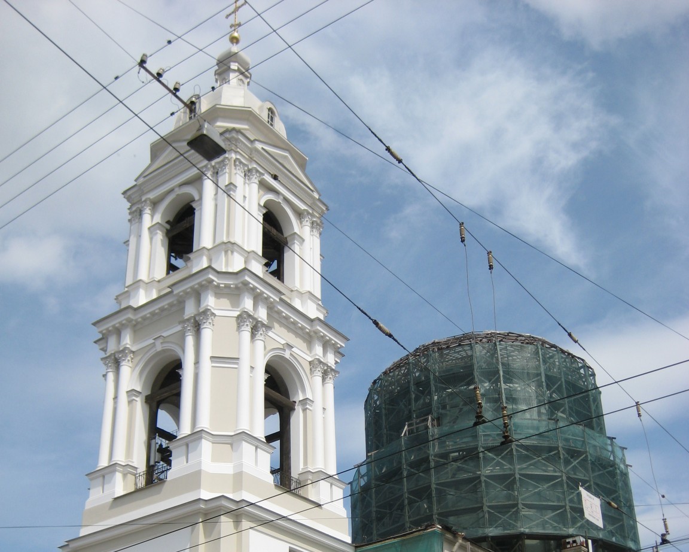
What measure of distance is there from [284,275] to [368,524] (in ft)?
55.1

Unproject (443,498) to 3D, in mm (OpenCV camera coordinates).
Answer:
(4521, 10149, 44031)

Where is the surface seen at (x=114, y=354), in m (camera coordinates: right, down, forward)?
(-7.69, 2.63, 32.22)

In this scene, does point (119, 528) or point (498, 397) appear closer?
point (119, 528)

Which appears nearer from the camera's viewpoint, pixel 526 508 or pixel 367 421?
pixel 526 508

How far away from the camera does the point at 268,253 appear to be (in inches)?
1446

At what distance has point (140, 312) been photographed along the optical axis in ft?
106

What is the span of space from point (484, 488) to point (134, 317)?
63.2 feet

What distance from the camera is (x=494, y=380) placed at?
47.8m

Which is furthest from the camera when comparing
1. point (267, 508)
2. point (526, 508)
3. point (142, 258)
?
point (526, 508)

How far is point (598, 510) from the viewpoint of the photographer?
44.3 m

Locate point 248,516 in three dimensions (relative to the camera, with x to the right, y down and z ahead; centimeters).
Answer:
(-267, 669, 2686)

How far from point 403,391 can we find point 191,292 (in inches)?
816

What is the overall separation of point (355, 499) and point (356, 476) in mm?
1499

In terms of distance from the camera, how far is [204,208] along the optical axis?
3316 centimetres

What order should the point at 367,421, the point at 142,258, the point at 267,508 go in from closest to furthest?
the point at 267,508, the point at 142,258, the point at 367,421

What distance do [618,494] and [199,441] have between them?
25964 millimetres

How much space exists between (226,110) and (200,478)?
14.7m

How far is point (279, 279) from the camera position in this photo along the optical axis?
35.2 metres

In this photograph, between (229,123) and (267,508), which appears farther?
(229,123)

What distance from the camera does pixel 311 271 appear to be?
3525 centimetres

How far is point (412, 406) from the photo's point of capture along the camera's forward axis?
48.0 meters

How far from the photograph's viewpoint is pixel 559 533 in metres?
42.4
